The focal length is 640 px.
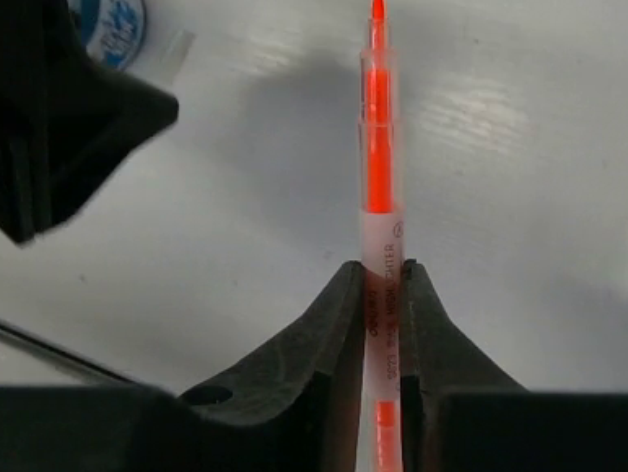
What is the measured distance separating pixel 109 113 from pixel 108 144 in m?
0.01

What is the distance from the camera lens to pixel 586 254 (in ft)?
0.97

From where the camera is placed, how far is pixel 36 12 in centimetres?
17.3

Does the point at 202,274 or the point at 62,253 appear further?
the point at 62,253

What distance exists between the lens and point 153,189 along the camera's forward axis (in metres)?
0.39

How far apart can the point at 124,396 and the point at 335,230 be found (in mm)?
310

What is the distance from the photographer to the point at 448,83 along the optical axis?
0.32m

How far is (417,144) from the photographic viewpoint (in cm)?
32.4

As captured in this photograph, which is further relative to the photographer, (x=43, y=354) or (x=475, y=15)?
(x=43, y=354)

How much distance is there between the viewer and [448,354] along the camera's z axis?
0.09m

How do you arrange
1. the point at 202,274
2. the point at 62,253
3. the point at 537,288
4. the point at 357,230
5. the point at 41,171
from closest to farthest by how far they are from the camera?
the point at 41,171 < the point at 537,288 < the point at 357,230 < the point at 202,274 < the point at 62,253

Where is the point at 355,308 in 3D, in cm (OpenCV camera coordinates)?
(0.8, 1.3, 11.5)

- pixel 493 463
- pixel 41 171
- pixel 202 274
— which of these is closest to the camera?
pixel 493 463

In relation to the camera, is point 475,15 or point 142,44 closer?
point 475,15

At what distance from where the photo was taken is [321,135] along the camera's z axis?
1.131ft

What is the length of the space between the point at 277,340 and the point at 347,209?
9.69 inches

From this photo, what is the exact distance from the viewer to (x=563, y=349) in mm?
303

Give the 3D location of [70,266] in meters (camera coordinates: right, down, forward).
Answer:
(-0.147, 0.018, 0.416)

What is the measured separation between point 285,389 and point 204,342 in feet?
1.02

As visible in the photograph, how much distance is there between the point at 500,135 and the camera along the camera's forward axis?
1.007 feet

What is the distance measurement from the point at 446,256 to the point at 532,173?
0.198 ft

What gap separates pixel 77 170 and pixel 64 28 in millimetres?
64

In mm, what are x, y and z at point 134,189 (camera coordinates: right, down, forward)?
(-105, -28, 394)
